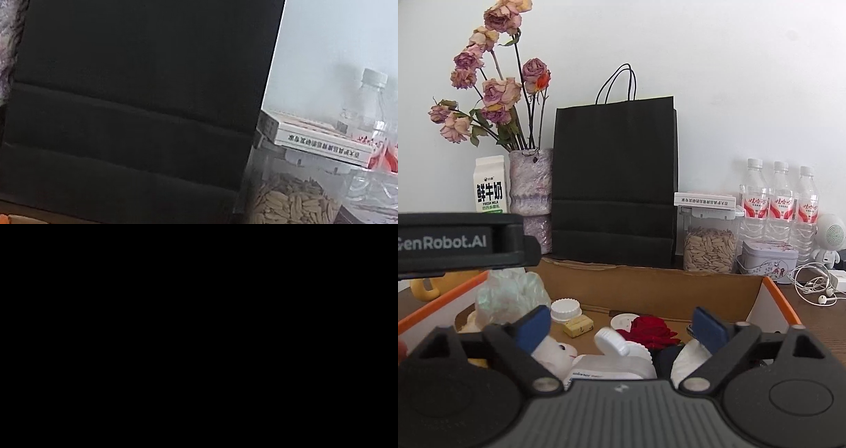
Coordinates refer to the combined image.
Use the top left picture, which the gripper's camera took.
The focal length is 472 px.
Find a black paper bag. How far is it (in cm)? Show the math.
Location: (145, 68)
Edge pixels: (29, 7), (270, 62)
Span in pixels = √((270 - 29)² + (62 - 7)²) = 247 px
True span ≈ 24.9 cm
Depth = focal length × true span / span in pixels = 472 × 24.9 / 247 = 47.6 cm
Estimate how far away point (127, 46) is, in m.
0.46
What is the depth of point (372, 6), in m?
0.53
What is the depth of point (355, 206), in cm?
52.3
